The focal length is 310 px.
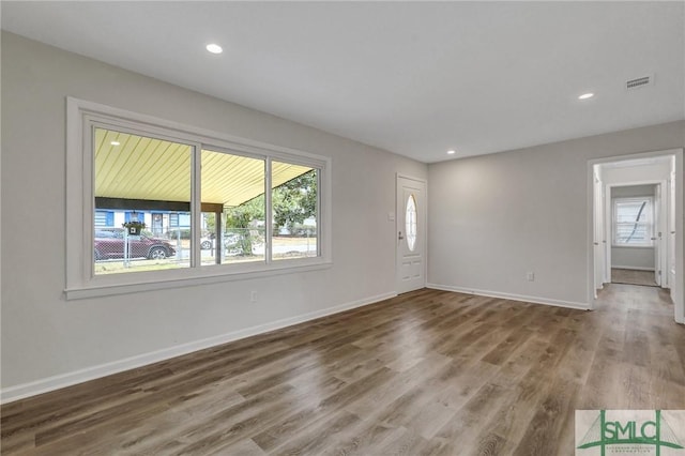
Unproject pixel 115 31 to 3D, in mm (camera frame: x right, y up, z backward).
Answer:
(-1614, 1394, -2182)

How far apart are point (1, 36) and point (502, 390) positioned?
14.6ft

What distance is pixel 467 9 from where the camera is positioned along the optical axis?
193 cm

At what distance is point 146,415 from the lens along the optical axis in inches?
80.1

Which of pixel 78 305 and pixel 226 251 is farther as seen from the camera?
pixel 226 251

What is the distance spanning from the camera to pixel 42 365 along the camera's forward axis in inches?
91.0

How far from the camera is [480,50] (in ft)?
7.80

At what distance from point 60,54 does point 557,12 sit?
3602 millimetres

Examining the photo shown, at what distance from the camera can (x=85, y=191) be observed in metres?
2.53

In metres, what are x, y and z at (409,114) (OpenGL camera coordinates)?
(0.81, 1.37, -3.70)

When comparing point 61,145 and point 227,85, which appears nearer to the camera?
point 61,145

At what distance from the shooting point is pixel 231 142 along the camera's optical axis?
11.2 feet

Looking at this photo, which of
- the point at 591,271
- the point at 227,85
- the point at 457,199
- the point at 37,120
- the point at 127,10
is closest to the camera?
the point at 127,10

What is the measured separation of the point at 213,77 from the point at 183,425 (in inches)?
110

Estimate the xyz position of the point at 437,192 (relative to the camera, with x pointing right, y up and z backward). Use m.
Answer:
(1.94, 0.73, -6.29)

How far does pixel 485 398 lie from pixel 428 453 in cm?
77

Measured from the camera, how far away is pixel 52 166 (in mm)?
2373

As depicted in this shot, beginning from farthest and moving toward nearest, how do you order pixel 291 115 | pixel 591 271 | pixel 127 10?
pixel 591 271 → pixel 291 115 → pixel 127 10

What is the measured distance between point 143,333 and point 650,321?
5918 millimetres

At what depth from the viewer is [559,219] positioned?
4867 mm

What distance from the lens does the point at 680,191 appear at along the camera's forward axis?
3.92 meters

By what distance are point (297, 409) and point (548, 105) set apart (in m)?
3.92
